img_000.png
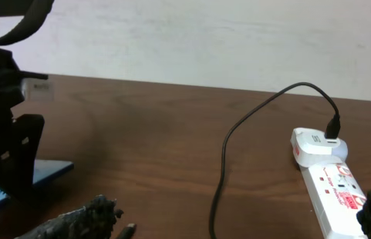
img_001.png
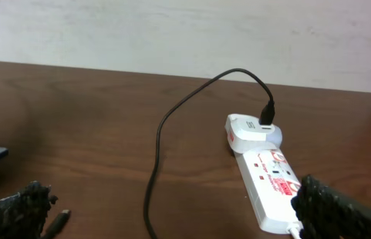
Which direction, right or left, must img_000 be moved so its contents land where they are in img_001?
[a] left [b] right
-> [a]
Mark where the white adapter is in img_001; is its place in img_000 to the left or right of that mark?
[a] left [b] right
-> [b]
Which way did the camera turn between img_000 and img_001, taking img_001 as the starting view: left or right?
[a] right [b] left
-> [b]
